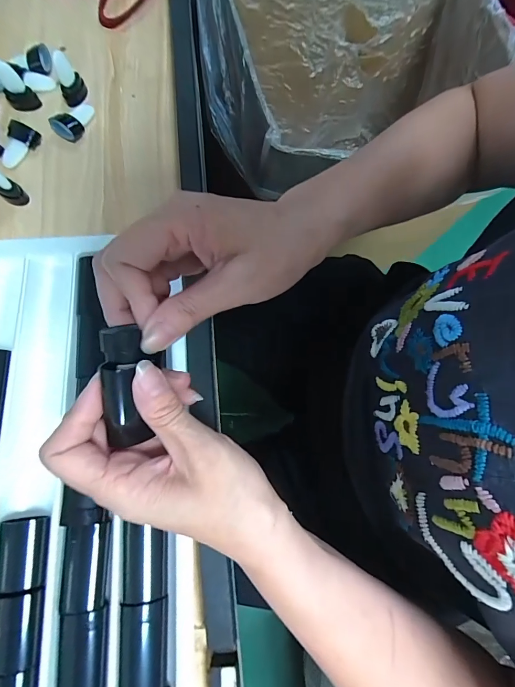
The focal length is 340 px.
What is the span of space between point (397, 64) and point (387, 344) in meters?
0.765

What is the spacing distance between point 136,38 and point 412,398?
52.1cm

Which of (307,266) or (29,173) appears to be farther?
(29,173)

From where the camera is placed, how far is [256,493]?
0.181 m

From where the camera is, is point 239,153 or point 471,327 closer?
point 471,327

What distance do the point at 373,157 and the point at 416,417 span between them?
0.632 feet

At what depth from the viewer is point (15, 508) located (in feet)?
0.899

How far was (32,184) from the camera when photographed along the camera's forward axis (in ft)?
1.215

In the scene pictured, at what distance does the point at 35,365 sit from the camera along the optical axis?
323 millimetres

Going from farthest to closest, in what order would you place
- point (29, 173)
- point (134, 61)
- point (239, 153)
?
1. point (239, 153)
2. point (134, 61)
3. point (29, 173)

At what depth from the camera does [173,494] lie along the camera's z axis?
0.169 m

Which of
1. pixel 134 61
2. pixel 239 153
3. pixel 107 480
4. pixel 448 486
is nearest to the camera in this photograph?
pixel 107 480

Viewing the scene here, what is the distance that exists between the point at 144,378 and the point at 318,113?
2.686 feet

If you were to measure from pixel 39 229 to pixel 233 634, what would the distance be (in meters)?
0.409

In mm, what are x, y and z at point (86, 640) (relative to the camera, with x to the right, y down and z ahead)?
(-123, 214, 248)

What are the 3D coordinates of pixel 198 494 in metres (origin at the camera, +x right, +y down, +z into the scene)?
(-0.029, 0.075, 0.171)

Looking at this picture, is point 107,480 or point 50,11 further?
point 50,11

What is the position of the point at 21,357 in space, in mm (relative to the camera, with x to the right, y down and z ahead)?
(-219, 13, 321)

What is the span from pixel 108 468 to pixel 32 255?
0.843 ft

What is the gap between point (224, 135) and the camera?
22.49 inches

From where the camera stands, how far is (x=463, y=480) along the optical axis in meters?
0.186

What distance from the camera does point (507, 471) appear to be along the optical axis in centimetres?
17.1

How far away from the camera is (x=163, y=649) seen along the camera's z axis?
0.260m
